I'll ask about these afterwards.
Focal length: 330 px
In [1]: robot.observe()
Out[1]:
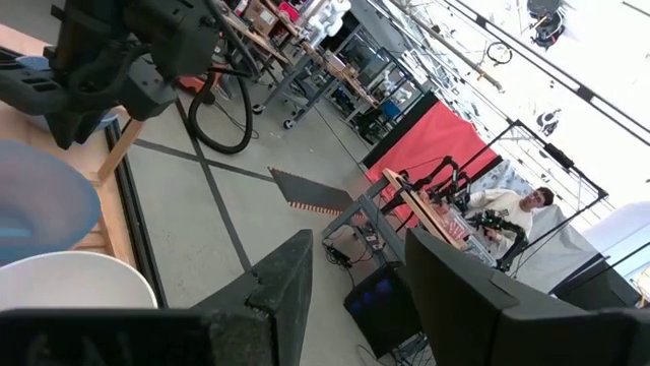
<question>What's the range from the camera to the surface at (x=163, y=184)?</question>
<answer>roughly 1.89 m</answer>
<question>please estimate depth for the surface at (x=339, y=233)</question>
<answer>roughly 3.05 m</answer>
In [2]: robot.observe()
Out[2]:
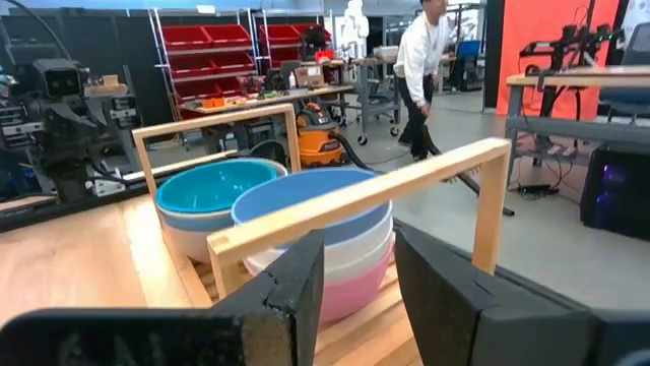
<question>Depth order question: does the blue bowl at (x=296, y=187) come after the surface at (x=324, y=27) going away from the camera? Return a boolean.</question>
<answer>false</answer>
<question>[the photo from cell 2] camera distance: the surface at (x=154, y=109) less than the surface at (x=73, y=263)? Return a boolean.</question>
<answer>false</answer>
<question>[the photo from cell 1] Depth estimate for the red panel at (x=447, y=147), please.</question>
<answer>roughly 4.70 m</answer>
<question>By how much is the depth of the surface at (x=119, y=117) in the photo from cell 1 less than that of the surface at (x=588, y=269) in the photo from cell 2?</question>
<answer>0.88 m</answer>
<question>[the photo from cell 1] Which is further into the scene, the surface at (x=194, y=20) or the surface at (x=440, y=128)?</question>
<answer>the surface at (x=440, y=128)</answer>
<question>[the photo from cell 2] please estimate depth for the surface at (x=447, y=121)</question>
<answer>roughly 4.41 m</answer>
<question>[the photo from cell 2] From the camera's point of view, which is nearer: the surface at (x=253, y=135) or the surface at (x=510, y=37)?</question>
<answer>the surface at (x=253, y=135)</answer>
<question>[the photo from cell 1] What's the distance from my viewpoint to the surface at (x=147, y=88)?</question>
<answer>roughly 0.33 m</answer>
